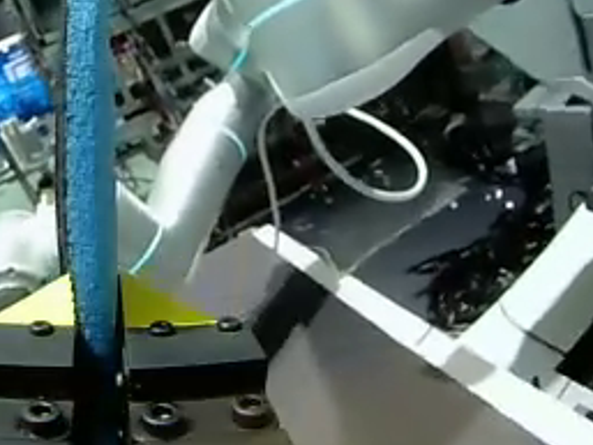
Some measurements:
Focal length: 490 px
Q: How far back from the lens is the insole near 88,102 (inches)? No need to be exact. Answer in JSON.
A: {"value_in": 3}
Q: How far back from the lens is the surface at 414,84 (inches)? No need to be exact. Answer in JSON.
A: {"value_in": 118}
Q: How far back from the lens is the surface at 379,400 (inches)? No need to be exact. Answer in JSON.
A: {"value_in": 23}
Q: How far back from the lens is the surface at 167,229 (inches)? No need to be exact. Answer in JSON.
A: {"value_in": 21}
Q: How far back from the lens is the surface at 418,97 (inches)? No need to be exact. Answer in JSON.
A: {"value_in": 119}
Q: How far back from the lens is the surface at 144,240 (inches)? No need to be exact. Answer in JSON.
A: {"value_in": 20}
